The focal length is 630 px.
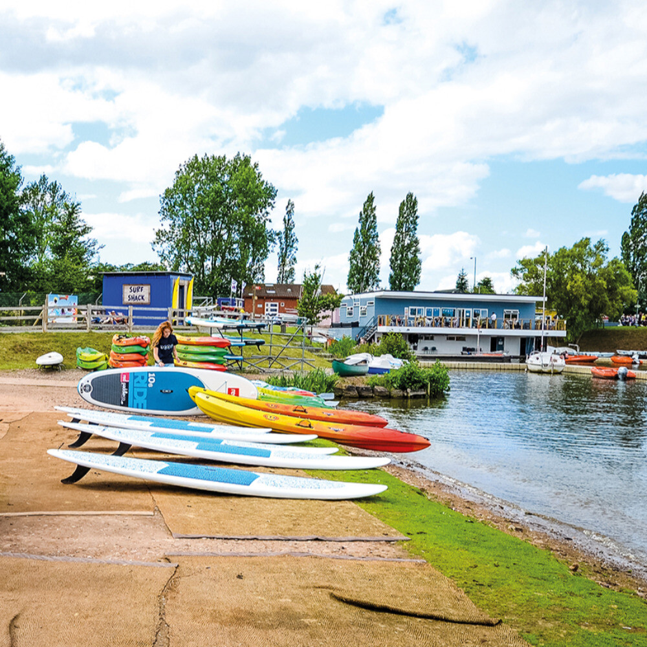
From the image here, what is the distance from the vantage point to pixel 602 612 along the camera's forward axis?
5.27 m

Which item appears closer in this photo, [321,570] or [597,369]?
[321,570]

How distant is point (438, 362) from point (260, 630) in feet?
93.1

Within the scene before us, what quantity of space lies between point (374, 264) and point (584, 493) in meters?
62.0

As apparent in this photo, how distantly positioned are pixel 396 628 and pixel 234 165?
54.8 m

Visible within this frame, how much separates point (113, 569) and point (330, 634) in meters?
1.74

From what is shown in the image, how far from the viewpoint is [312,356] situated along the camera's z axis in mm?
33531

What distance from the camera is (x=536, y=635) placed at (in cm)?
443

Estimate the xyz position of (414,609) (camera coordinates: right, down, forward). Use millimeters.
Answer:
(658, 2066, 4539)

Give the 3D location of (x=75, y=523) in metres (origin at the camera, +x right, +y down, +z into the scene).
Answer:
(-2.33, 1.88, 5.90)

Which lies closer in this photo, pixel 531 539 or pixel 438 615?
pixel 438 615

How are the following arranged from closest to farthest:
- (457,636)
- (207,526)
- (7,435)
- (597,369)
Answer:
1. (457,636)
2. (207,526)
3. (7,435)
4. (597,369)

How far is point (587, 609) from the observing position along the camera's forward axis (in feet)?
17.3

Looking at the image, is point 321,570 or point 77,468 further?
point 77,468

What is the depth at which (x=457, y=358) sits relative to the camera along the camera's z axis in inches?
2072

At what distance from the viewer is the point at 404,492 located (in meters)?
9.14

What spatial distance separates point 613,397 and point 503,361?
22.5m

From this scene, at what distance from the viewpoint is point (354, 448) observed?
13367 mm

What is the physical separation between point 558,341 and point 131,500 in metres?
65.0

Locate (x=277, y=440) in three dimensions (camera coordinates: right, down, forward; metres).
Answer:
(-0.82, 2.10, 11.23)

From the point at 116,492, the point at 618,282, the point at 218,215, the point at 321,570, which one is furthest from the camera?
the point at 618,282

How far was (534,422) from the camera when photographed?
21438 millimetres

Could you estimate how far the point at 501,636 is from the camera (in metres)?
4.31
